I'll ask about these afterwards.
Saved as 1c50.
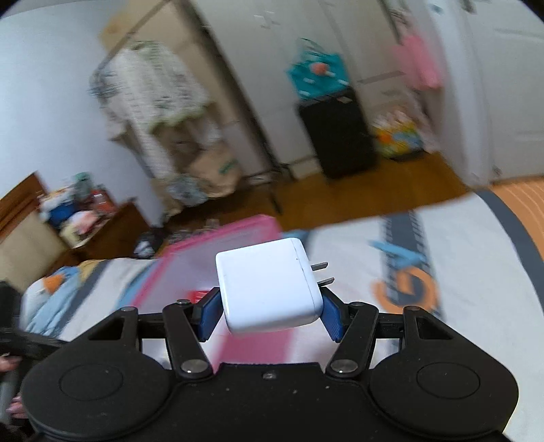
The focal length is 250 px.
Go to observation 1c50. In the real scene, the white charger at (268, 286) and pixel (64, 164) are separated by 177.1 centimetres, point to point.
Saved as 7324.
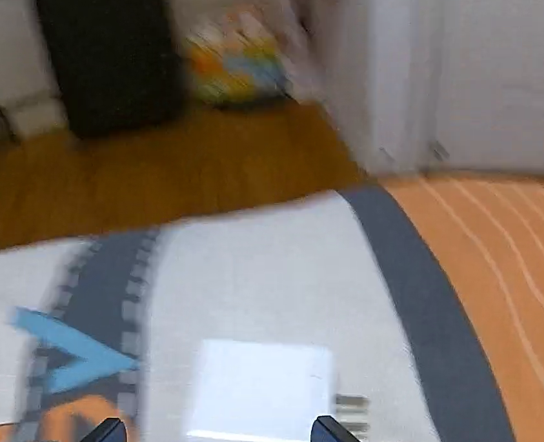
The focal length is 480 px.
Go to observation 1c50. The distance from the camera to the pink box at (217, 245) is 38.0 centimetres.
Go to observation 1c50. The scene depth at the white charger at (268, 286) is 12.2 centimetres.
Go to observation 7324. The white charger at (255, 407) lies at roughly 16.3 centimetres from the camera.
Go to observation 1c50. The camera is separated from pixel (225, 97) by 151.7 centimetres.
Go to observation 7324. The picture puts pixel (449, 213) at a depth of 29.3 centimetres.
